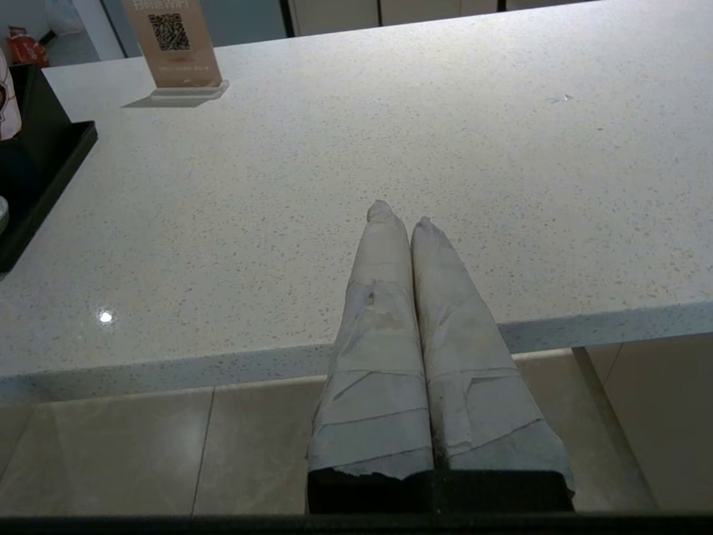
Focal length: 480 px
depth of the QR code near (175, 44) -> Estimated at 24.9 inches.
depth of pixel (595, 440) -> Estimated at 45.1 inches.
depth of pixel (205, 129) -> Estimated at 22.8 inches.
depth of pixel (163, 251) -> Estimated at 17.0 inches.
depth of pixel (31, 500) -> Estimated at 47.6 inches.
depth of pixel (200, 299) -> Estimated at 15.2 inches.
